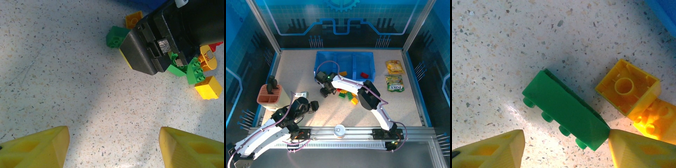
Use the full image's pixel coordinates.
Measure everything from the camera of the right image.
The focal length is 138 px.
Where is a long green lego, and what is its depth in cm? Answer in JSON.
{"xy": [565, 110], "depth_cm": 8.3}
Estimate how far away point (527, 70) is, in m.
0.113
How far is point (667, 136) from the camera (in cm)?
9.4
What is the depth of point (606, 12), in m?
0.105
